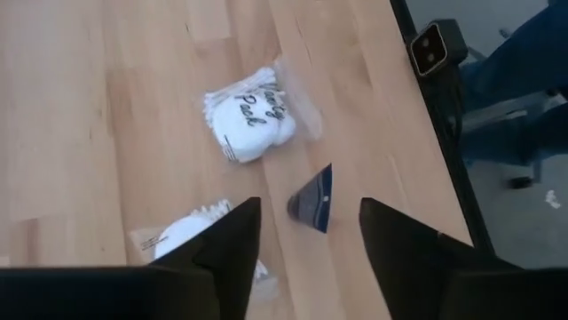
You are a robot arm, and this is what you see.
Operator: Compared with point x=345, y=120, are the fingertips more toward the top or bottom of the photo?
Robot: bottom
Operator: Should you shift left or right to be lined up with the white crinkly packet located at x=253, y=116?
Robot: left
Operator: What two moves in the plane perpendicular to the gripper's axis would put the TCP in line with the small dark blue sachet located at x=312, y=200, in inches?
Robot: right by 0.4 inches, down by 1.7 inches
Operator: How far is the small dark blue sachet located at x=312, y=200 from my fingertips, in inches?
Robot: 4.1 inches
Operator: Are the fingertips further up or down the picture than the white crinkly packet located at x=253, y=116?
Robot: down
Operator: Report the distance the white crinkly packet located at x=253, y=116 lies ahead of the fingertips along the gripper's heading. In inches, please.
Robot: 6.8 inches
